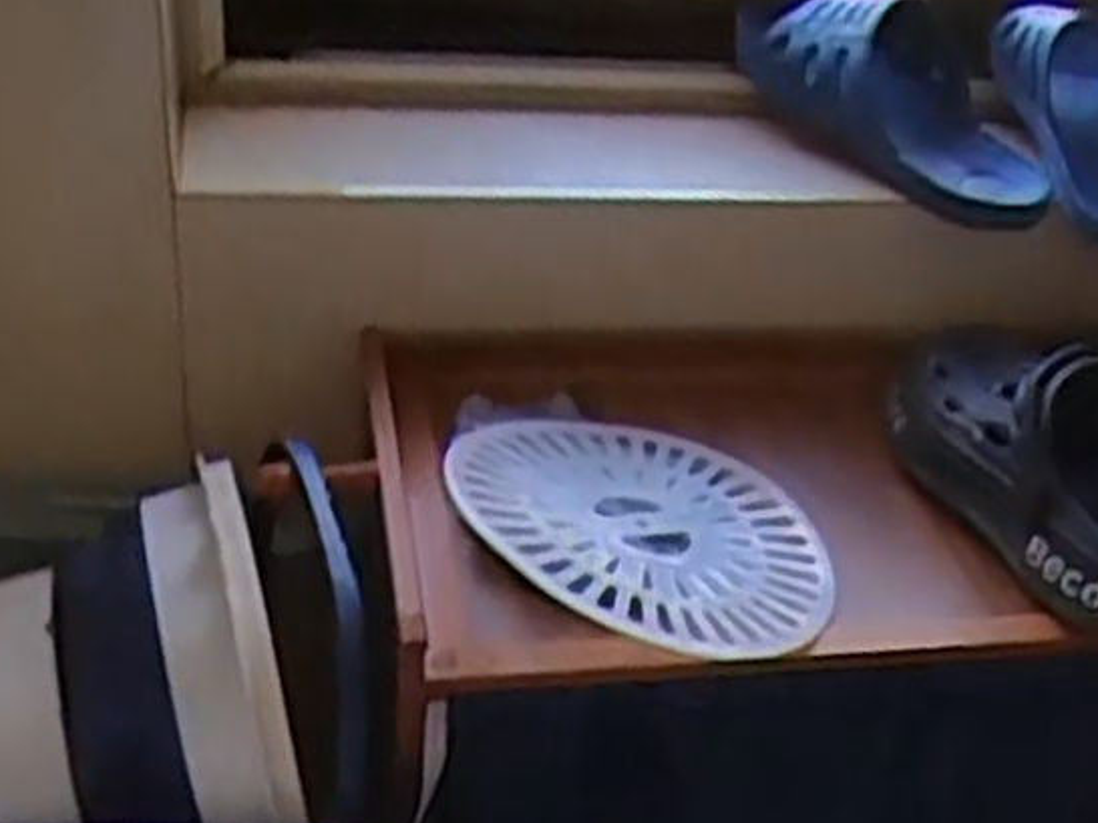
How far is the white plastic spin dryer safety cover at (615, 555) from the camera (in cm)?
85.7
